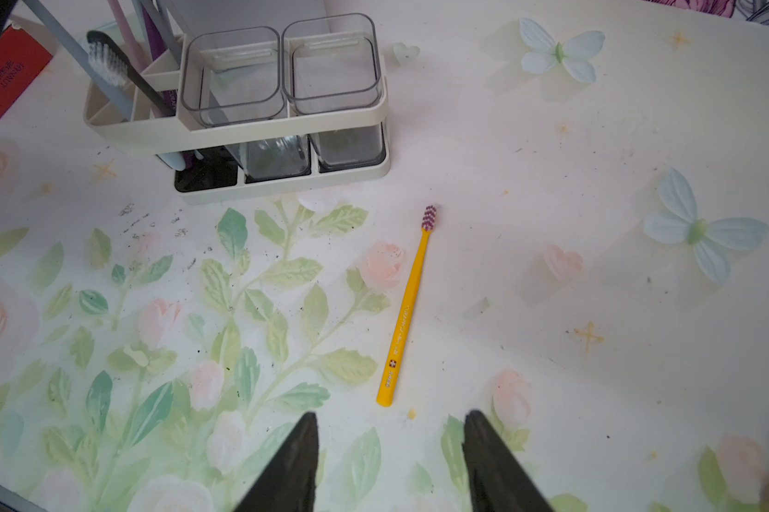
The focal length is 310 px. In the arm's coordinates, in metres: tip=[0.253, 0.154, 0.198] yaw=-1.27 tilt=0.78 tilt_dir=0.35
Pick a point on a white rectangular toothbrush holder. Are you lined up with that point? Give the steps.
White rectangular toothbrush holder: at (243, 128)
Where the gripper would land, going straight down: (401, 379)
Offset right in the image ≈ -0.125 m
Offset up in the image ≈ 0.178 m
Image right, in the arm's axes = (cos(yaw), sin(yaw)) = (cos(-1.27), sin(-1.27)) = (0.296, -0.955)
Image up, in the arm's axes = (-sin(yaw), cos(yaw)) = (0.955, 0.296)
Move = offset right × image right + offset up × image up = -0.125 × (0.296, -0.955) + 0.178 × (0.955, 0.296) = (0.133, 0.172) m
New position = tip + move = (0.253, 0.154) + (0.133, 0.172) = (0.386, 0.326) m
Distance to move = √(0.133² + 0.172²) = 0.217 m
Lined up (within 0.02 m)? 0.217 ≥ 0.02, so no
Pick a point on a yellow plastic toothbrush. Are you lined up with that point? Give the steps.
Yellow plastic toothbrush: at (403, 318)
Where the gripper would land, going straight down: (401, 379)
Offset right in the image ≈ 0.001 m
Offset up in the image ≈ 0.050 m
Image right, in the arm's axes = (cos(yaw), sin(yaw)) = (cos(-1.27), sin(-1.27)) = (0.296, -0.955)
Image up, in the arm's axes = (-sin(yaw), cos(yaw)) = (0.955, 0.296)
Move = offset right × image right + offset up × image up = 0.001 × (0.296, -0.955) + 0.050 × (0.955, 0.296) = (0.048, 0.014) m
New position = tip + move = (0.253, 0.154) + (0.048, 0.014) = (0.301, 0.168) m
Distance to move = √(0.048² + 0.014²) = 0.050 m
Lined up (within 0.02 m)? 0.050 ≥ 0.02, so no
